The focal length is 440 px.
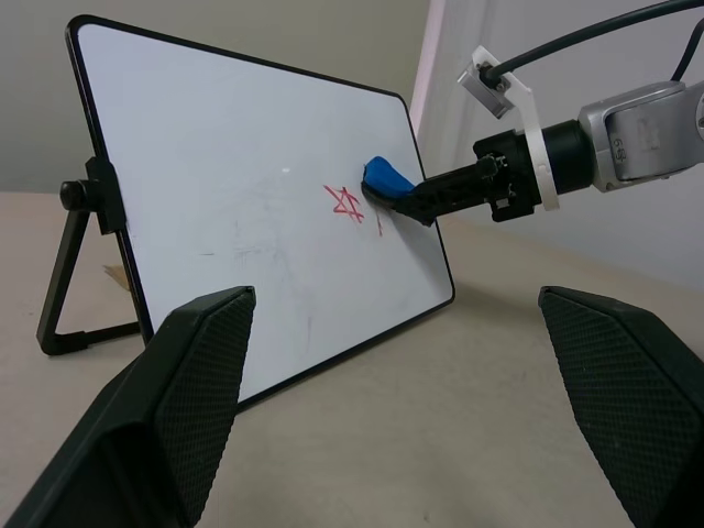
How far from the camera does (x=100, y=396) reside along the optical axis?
6.2cm

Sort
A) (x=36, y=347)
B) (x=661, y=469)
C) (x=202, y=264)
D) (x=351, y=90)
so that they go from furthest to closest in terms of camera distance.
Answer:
(x=351, y=90)
(x=36, y=347)
(x=202, y=264)
(x=661, y=469)

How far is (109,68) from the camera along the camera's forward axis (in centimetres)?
21.1

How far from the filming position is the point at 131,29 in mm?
224

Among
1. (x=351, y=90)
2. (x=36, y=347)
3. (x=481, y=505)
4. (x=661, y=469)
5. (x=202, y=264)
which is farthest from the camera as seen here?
(x=351, y=90)

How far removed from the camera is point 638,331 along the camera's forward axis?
71mm

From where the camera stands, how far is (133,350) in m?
0.273

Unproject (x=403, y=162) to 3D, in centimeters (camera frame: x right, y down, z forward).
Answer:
(4.6, -9.3, 39.0)

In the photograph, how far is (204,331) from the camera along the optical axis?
0.073 meters

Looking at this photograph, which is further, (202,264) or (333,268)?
(333,268)

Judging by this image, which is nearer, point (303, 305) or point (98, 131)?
point (98, 131)

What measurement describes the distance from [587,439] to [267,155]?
236 mm

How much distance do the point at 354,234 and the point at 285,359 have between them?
11.1cm

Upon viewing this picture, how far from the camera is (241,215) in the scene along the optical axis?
0.814 ft

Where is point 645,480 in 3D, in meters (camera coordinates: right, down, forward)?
(0.046, 0.034, 0.067)

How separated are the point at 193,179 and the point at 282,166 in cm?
6.6

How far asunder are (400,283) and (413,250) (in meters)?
0.037

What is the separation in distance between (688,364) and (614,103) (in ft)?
0.831

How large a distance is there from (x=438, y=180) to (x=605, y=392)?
26.0 centimetres

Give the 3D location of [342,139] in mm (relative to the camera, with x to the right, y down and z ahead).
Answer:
(-7, -97, 331)

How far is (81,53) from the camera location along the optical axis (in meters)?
0.203

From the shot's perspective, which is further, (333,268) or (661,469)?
(333,268)

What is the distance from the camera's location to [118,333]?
282 millimetres
